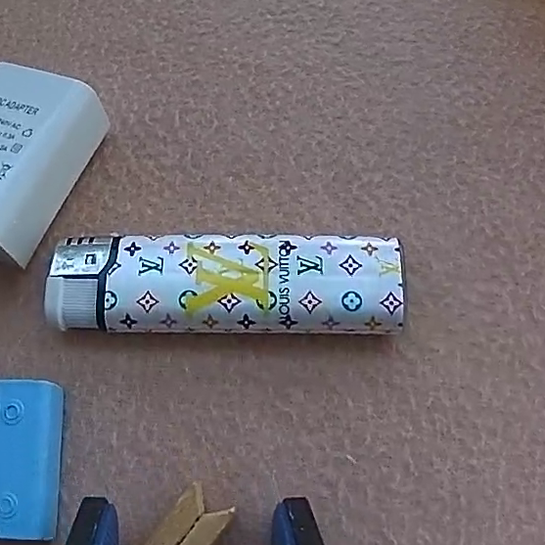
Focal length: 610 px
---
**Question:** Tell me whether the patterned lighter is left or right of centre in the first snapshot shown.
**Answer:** left

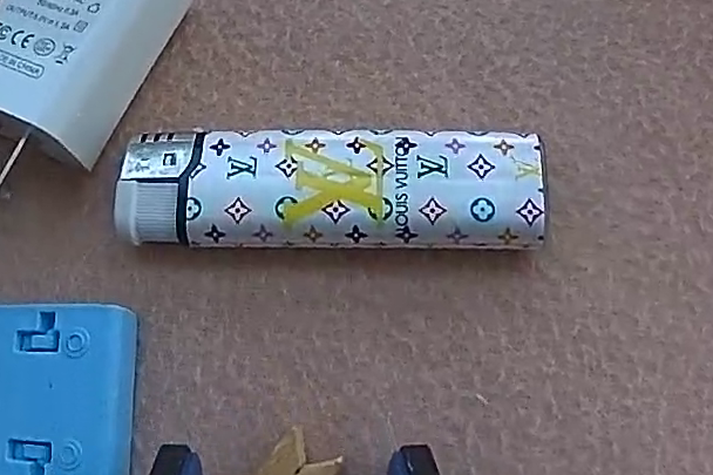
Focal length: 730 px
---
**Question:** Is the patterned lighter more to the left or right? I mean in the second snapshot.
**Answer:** left

